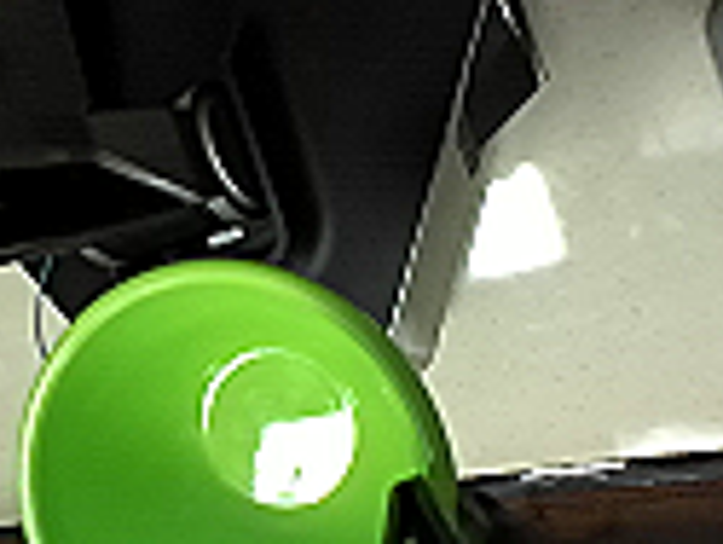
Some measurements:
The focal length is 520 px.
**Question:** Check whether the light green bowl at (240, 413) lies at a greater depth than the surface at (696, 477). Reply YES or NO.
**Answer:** NO

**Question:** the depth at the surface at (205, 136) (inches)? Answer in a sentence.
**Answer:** Looking through the camera, the surface at (205, 136) is about 16.3 inches away.

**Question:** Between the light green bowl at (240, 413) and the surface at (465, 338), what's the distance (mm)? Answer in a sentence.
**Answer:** The Euclidean distance from the light green bowl at (240, 413) to the surface at (465, 338) measures 641 millimetres.

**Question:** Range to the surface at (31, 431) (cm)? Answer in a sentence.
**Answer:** The range from the camera to the surface at (31, 431) is 16.3 centimetres.

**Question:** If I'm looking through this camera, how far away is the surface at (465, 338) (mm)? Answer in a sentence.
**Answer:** Along the camera's viewing axis, the surface at (465, 338) is 801 millimetres out.

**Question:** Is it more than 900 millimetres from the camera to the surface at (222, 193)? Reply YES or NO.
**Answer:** NO

